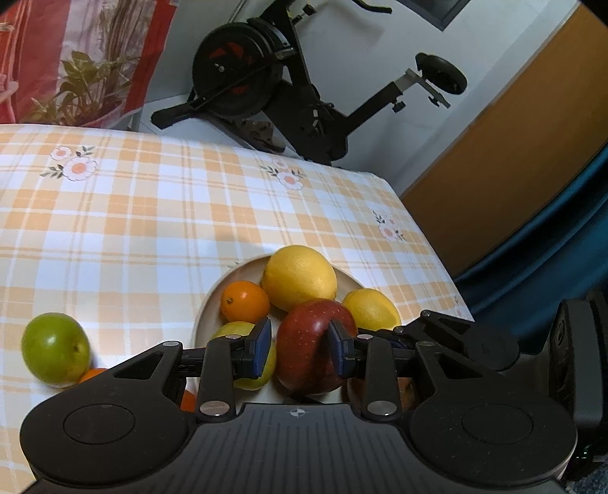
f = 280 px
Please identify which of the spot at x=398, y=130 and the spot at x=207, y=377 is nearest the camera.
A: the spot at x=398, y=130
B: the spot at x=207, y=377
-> B
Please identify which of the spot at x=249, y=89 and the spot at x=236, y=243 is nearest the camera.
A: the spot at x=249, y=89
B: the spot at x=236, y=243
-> B
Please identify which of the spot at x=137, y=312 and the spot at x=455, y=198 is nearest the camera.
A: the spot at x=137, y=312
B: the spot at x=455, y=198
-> A
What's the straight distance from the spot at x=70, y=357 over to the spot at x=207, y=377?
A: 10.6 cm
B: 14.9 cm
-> A
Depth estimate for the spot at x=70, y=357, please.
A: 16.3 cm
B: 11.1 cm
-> B
